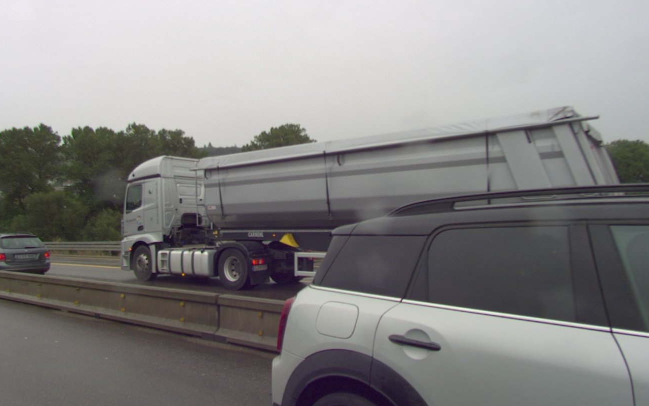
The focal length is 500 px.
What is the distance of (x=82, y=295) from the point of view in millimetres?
8322

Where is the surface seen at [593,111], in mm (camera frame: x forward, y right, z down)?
(7728, 3879, -1278)

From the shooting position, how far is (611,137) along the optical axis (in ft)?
25.0

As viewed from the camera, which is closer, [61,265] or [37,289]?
[37,289]

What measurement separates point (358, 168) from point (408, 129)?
123cm

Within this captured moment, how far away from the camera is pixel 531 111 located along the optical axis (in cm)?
816

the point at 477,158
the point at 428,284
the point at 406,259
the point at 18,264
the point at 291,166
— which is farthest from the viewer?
the point at 18,264

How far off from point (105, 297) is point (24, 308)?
107 inches

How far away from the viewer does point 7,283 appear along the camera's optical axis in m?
10.2

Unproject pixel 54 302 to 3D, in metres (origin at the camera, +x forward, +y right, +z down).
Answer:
(8.87, -5.06, 1.80)

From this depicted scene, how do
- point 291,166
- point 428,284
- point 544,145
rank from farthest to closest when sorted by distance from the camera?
point 291,166, point 544,145, point 428,284

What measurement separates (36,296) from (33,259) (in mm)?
4659

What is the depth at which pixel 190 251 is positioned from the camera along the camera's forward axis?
42.4ft

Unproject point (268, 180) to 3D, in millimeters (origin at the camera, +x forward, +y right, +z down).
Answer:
(11433, -1303, -500)

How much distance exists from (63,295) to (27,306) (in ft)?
3.84

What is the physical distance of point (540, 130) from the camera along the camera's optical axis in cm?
818

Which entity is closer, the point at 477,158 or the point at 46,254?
the point at 477,158

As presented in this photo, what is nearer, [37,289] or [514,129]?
[514,129]

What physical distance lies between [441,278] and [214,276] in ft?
31.4

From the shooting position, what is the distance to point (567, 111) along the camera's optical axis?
26.1 feet

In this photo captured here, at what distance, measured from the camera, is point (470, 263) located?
7.49 feet

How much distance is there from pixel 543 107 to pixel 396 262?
6670 millimetres

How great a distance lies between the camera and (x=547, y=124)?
8.02 meters
